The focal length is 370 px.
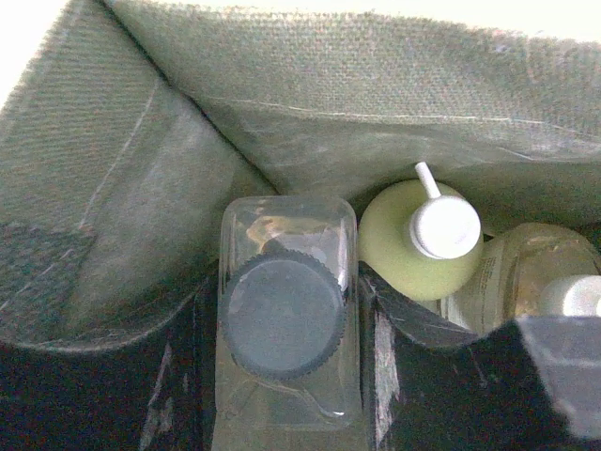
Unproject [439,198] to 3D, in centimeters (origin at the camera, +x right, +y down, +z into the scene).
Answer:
(6.2, -1.1, 17.5)

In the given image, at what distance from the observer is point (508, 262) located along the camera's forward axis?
7.79 inches

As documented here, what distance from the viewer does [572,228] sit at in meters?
0.207

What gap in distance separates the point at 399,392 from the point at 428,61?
0.214 feet

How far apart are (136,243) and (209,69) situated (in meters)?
0.046

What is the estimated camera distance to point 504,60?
0.062m

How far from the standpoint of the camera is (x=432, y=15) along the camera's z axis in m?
0.057

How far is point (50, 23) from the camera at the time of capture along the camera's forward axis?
0.183 ft

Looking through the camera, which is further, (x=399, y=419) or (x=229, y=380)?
(x=229, y=380)

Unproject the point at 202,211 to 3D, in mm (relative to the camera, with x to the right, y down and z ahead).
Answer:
(-34, -4, 119)

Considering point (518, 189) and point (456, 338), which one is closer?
point (456, 338)

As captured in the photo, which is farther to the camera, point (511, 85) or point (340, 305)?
point (340, 305)

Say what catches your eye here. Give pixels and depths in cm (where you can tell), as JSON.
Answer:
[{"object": "yellow-green pump bottle", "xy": [418, 240], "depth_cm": 17.9}, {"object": "clear square glass bottle", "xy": [282, 315]}, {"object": "amber bottle", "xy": [526, 272], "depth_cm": 19.0}]

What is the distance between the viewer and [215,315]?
12.3 cm

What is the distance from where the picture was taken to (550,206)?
0.194 m

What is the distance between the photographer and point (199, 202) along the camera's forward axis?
4.49 inches

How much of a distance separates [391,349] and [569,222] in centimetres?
17.6

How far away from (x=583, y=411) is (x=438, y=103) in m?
0.062
